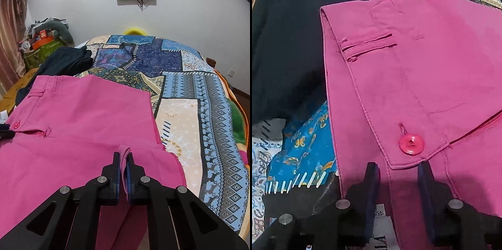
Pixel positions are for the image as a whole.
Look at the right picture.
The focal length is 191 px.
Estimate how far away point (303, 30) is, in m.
0.195
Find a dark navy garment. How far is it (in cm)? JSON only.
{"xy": [287, 45], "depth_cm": 19.4}
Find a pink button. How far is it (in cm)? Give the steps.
Location: (411, 144)
Endpoints: (398, 142), (424, 147)
Size in pixels = sqrt((424 - 398)**2 + (147 - 142)**2) = 26 px
Physical size ~ 1.6 cm
Distance from the camera = focal length * physical size / size in pixels = 191 * 1.6 / 26 = 11.8 cm
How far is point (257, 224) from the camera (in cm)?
17.4
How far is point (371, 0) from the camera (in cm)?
17.3
